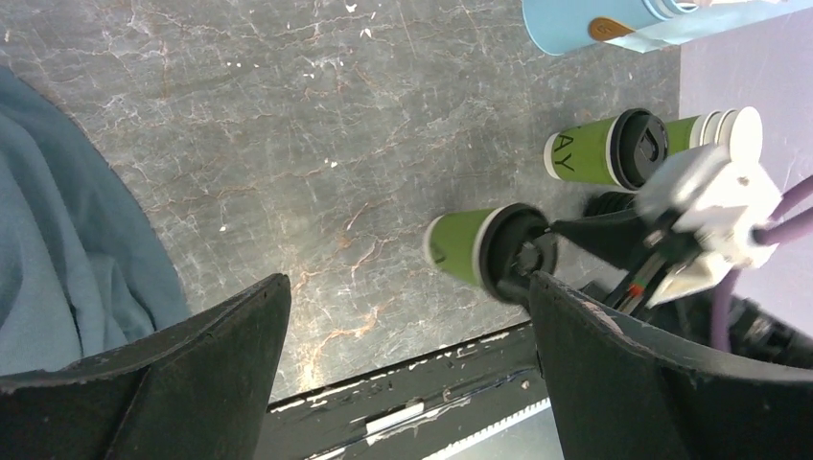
How far apart are the jaw tips and the black lid seen at (638, 133) in cm? -> 38.3 cm
How far away along the pointing direction is the cup seen at (608, 152) from the gripper fingertips in cm? -> 26.5 cm
What is the projected distance from the fingertips to the blue cloth seen at (91, 294) along the approach direction in cm? -> 3.7 cm
How far is the blue cloth seen at (91, 294) laterally from where the fingertips are in cm? -> Left by 17.5 cm
